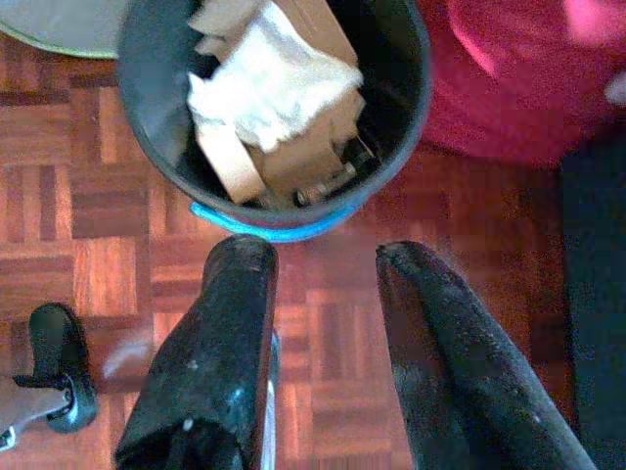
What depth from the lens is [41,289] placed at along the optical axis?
63.7 cm

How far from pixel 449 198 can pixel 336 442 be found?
44.9cm

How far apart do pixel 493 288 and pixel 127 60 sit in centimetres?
63.0

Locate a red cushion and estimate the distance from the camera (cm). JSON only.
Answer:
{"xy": [510, 88], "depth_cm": 46.3}

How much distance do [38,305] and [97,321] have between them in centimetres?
9.7

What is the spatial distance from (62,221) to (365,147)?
506 mm

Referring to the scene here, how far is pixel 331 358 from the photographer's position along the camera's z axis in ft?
2.16

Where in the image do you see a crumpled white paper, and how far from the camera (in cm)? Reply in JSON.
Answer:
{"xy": [270, 84], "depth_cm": 50.0}

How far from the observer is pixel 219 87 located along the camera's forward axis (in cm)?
50.6

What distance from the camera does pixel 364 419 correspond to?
65.3 centimetres

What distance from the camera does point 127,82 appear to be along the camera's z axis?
0.39 meters

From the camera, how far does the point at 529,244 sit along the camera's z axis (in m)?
0.69

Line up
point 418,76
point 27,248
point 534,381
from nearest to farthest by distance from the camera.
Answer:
point 534,381 < point 418,76 < point 27,248

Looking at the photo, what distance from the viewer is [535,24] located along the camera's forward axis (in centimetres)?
36.2

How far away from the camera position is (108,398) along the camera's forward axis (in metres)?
0.63

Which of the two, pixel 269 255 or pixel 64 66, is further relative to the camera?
pixel 64 66

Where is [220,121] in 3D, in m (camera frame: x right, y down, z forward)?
(-0.119, -0.140, 0.511)

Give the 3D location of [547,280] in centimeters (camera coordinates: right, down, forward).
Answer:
(40.6, 8.6, 68.3)

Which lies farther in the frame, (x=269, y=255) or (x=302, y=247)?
(x=302, y=247)
